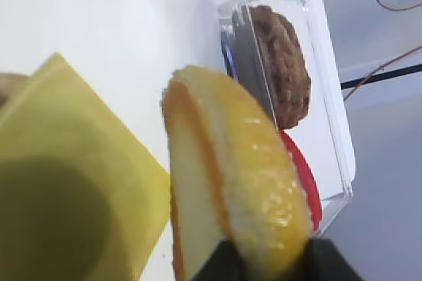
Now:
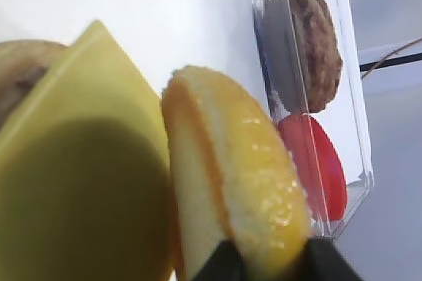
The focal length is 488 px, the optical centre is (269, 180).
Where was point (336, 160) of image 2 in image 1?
[308, 174]
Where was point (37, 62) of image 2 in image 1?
[0, 93]
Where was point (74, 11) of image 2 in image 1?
[41, 45]
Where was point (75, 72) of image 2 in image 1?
[33, 101]
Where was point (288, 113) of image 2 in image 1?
hidden
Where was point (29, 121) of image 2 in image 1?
out of view
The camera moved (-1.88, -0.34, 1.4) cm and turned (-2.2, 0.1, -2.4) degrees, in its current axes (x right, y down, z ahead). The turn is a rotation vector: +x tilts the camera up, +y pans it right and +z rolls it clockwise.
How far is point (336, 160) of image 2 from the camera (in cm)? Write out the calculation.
Match in image 1: (308, 174)
Lens distortion: small
Corrected for the turn = (308, 174) rotated by (2.2, -0.1, 2.4) degrees = (308, 157)
Parallax in x = 308 − 336 = -28 px
Pixels from centre = 308 − 269 = 39 px
Depth = (focal length × move right − pixels from centre × move ahead) / parallax = (488 × (-1.88) − 39 × 1.4) / (-28) = (-917.44 − 54.6) / (-28) = -972.04 / (-28) = 34.7 cm
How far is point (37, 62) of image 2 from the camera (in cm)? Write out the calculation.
Match in image 1: (0, 93)
Lens distortion: small
Corrected for the turn = (0, 93) rotated by (2.2, -0.1, 2.4) degrees = (1, 62)
Parallax in x = 1 − 37 = -36 px
Pixels from centre = 1 − 269 = -268 px
Depth = (focal length × move right − pixels from centre × move ahead) / parallax = (488 × (-1.88) − (-268) × 1.4) / (-36) = (-917.44 − (-375.2)) / (-36) = -542.24 / (-36) = 15.1 cm
